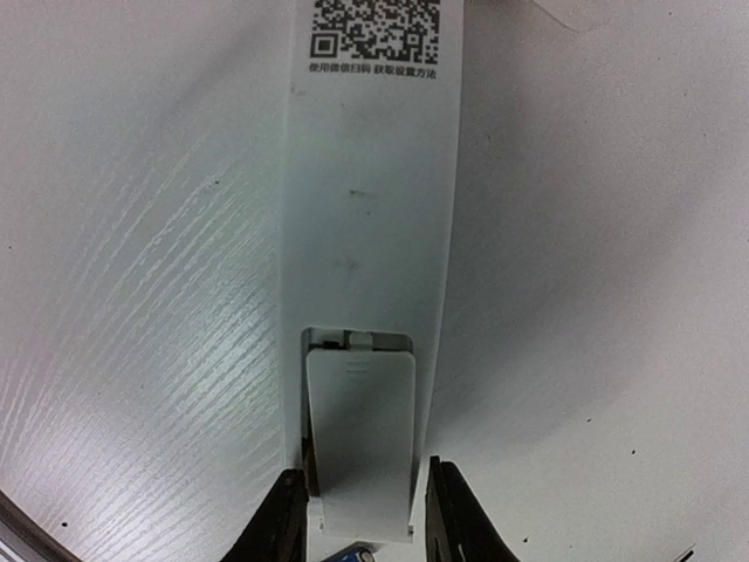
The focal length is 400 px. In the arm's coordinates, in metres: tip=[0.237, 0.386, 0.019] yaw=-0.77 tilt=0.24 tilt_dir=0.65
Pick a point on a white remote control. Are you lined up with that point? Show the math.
White remote control: at (369, 211)
Spot straight below the gripper: (363, 486)
Offset right in the image ≈ 0.002 m
Offset up in the image ≈ 0.068 m
Image right, in the arm's axes = (cos(yaw), sin(yaw)) = (cos(-0.77), sin(-0.77)) = (0.718, -0.696)
Image up, in the arm's axes = (-sin(yaw), cos(yaw)) = (0.696, 0.718)
Move = offset right × image right + offset up × image up = 0.002 × (0.718, -0.696) + 0.068 × (0.696, 0.718) = (0.049, 0.047) m
Goal = tip + move = (0.237, 0.386) + (0.049, 0.047) = (0.286, 0.433) m
Distance to move = √(0.049² + 0.047²) = 0.068 m
Lined up (within 0.02 m)? 0.068 ≥ 0.02, so no
